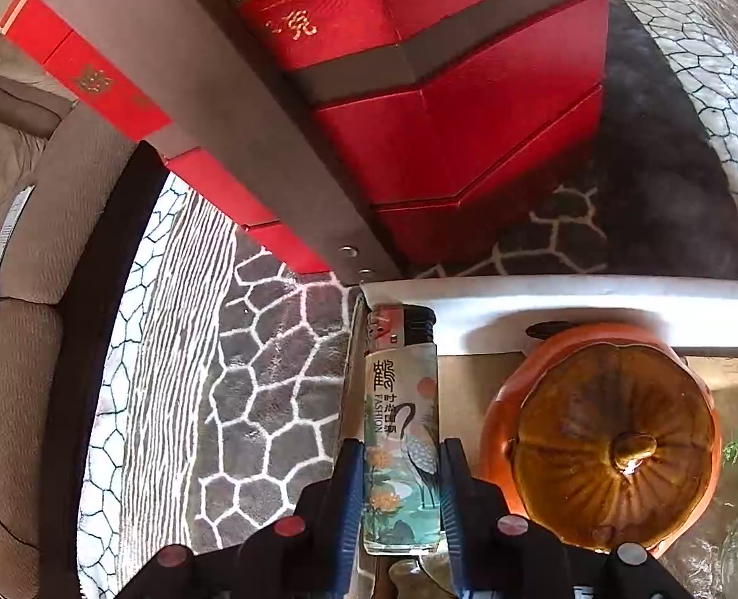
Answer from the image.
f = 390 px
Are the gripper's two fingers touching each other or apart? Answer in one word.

Apart

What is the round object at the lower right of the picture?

A pumpkin-shaped container with a lid

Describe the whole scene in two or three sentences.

A gripper at the bottom of the view has its fingers on either side of a lighter printed with a crane. To the right is a shiny orange and brown pumpkin-shaped container, and red boxes with a brown band stand at the top. A patterned rug covers the floor, with part of a brown sofa on the left.

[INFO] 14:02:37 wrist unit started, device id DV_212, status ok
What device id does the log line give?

DV_212

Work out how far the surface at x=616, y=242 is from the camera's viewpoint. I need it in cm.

18.5

